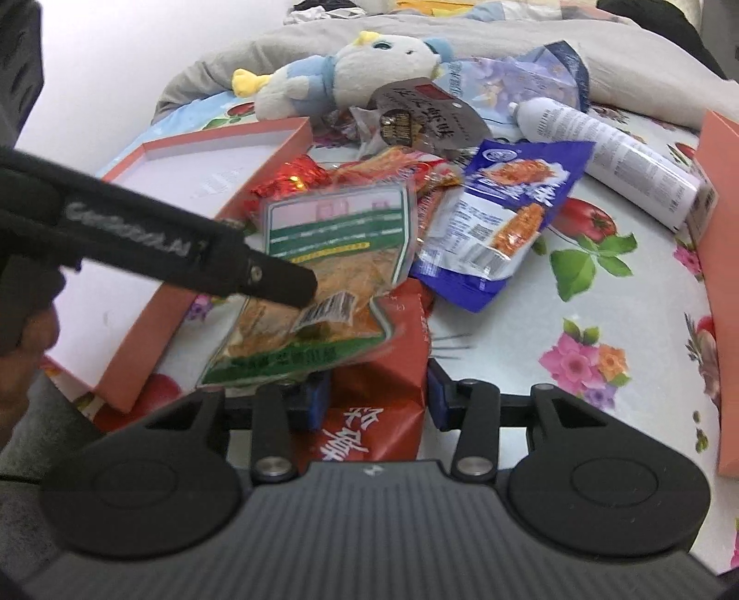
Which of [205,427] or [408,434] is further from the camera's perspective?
[408,434]

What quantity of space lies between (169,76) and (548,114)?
4.287 feet

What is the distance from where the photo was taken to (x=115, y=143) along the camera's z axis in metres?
0.830

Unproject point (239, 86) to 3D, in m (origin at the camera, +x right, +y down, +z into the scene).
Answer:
(-0.166, -0.243, 0.345)

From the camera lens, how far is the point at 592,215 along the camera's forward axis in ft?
0.814

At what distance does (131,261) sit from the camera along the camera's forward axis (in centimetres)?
6.2

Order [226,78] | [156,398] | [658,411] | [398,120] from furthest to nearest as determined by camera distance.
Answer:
[226,78] → [398,120] → [156,398] → [658,411]

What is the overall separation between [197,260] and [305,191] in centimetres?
15.2

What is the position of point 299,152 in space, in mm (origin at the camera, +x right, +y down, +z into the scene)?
(-81, -142, 340)

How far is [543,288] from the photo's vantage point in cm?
20.2

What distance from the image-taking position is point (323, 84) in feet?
1.112

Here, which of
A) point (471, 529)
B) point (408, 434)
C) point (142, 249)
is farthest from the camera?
point (408, 434)

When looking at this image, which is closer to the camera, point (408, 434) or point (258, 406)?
point (258, 406)

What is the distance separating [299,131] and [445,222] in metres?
0.208

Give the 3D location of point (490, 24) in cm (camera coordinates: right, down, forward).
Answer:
(27.6, -62.5, 61.1)

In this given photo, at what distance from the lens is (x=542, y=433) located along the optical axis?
0.067m

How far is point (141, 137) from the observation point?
0.570 m

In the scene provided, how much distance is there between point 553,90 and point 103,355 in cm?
50.5

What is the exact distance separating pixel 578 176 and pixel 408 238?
13.9cm

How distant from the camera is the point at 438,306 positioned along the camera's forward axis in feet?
0.655

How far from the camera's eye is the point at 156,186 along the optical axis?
36.1cm

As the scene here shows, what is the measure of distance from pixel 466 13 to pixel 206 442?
3.589 feet

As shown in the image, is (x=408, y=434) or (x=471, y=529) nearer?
(x=471, y=529)
